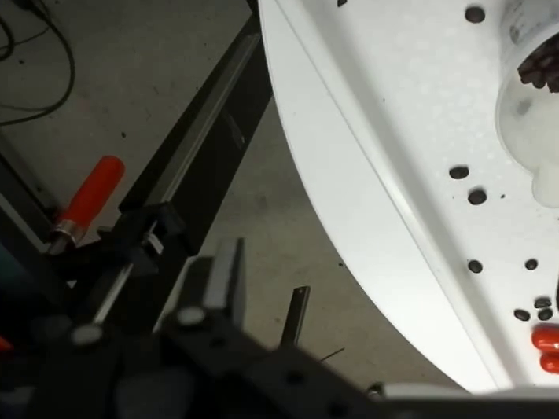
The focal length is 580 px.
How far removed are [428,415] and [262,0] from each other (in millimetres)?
274

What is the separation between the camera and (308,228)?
1.443 m

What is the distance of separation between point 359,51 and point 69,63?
105.7 centimetres

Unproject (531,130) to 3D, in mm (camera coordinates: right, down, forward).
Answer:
(133, -42, 301)

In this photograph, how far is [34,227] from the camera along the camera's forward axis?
1.494 meters

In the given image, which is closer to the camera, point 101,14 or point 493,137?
point 493,137

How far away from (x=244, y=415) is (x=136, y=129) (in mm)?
1282

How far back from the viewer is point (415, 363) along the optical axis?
1716 millimetres

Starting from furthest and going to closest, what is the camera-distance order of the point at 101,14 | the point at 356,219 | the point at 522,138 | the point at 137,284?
1. the point at 101,14
2. the point at 137,284
3. the point at 356,219
4. the point at 522,138

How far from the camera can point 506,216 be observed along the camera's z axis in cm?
37.5

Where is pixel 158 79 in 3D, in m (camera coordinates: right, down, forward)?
(-0.258, -0.278, 1.228)

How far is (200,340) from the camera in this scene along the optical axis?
0.356 feet

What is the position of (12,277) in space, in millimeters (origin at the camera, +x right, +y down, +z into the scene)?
(-143, 36, 315)

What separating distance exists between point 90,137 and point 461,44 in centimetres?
117.0

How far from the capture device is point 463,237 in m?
0.393

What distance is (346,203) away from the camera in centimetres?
39.9

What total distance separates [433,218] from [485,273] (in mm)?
67

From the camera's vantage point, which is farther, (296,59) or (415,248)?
(415,248)

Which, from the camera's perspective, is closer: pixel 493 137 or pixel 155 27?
pixel 493 137

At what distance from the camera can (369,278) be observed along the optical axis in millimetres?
440

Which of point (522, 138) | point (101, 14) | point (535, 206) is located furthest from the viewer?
point (101, 14)

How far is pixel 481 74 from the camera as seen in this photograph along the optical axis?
32.0cm

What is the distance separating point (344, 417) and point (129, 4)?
1176mm
